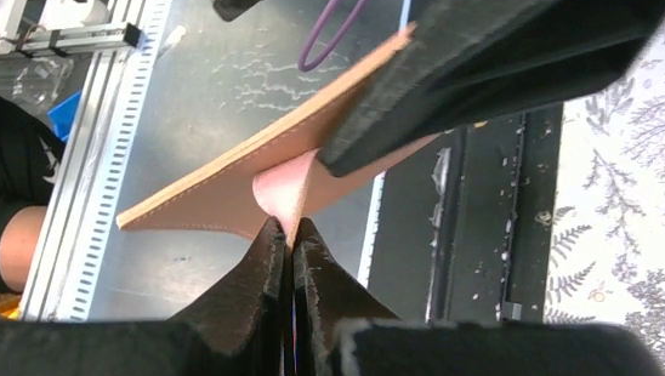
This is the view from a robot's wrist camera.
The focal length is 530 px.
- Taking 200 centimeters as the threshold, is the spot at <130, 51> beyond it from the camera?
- no
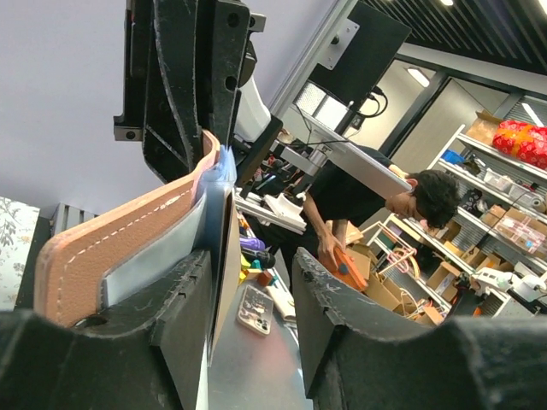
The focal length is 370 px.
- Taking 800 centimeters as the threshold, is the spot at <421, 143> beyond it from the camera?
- no
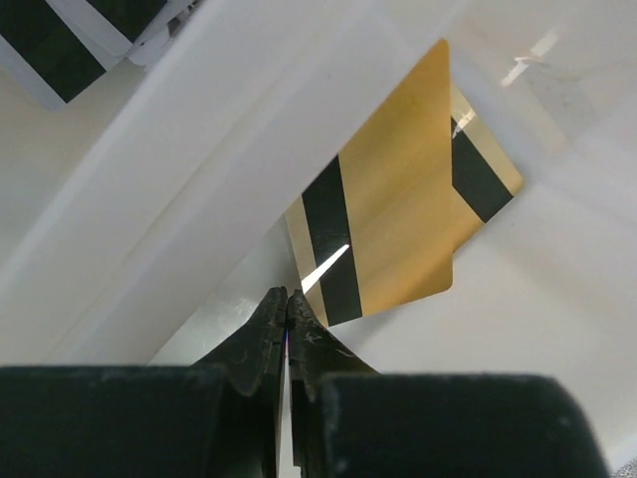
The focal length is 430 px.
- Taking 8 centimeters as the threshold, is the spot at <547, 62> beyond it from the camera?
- yes
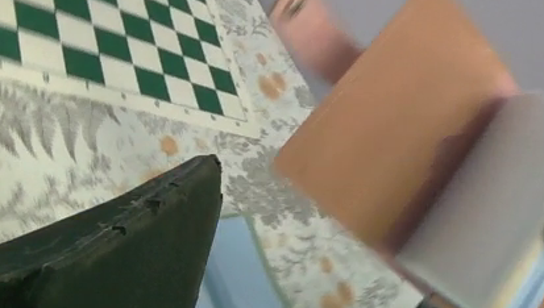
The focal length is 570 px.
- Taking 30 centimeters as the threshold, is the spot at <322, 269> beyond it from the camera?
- yes
